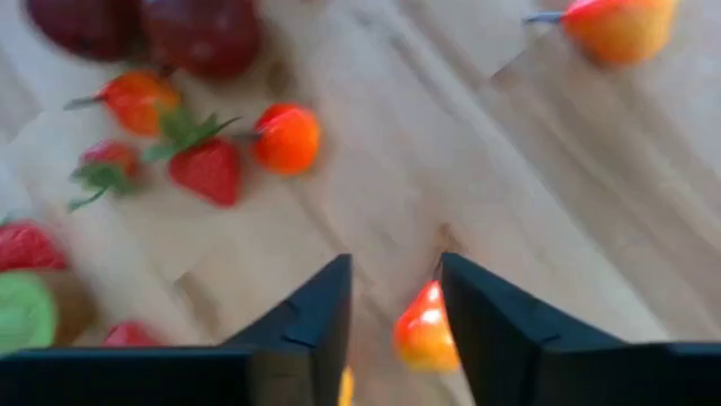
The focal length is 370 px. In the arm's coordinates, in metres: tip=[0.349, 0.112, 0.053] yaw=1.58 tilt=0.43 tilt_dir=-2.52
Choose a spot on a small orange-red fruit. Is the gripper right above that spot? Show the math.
Small orange-red fruit: at (426, 327)
Where the gripper would land: (423, 243)
Gap right in the picture ≈ 0.004 m
Gap up in the picture ≈ -0.031 m
Picture right, in the arm's axes = (cos(yaw), sin(yaw)) = (cos(1.58), sin(1.58)) = (-0.009, 1.000)
Picture up, in the arm's axes = (-sin(yaw), cos(yaw)) = (-1.000, -0.009)
Move = gap right × picture right + gap up × picture up = 0.004 × (-0.009, 1.000) + (-0.031) × (-1.000, -0.009) = (0.031, 0.004) m
Goal = tip + move = (0.349, 0.112) + (0.031, 0.004) = (0.380, 0.116) m
Length of the move = √(0.031² + 0.004²) = 0.031 m
Lined up (within 0.02 m)? 0.031 ≥ 0.02, so no
